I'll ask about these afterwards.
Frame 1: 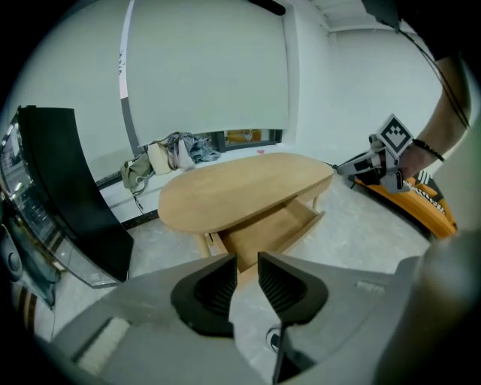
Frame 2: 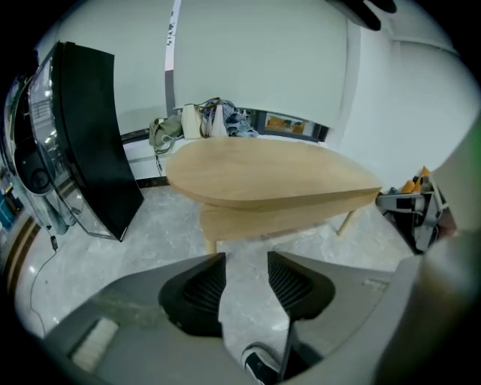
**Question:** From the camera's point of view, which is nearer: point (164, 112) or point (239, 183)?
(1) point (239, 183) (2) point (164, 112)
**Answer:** 1

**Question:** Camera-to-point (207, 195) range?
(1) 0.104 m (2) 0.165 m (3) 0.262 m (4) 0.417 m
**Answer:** 2

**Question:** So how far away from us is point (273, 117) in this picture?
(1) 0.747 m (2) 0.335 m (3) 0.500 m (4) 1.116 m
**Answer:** 4

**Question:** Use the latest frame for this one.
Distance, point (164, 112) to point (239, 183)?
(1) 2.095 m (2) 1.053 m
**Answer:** 2

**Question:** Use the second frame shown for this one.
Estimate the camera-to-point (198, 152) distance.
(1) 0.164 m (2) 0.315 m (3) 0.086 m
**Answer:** 2

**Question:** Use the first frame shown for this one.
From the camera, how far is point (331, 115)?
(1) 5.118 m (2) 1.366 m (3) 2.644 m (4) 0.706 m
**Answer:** 2

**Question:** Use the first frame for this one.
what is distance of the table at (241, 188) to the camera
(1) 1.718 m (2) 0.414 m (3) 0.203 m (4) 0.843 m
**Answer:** 2

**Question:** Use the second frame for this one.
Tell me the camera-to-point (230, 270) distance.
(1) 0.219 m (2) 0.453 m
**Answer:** 2

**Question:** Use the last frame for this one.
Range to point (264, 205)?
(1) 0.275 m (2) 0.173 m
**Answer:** 2

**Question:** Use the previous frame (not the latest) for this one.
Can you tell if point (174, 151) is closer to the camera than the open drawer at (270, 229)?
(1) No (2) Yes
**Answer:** 1

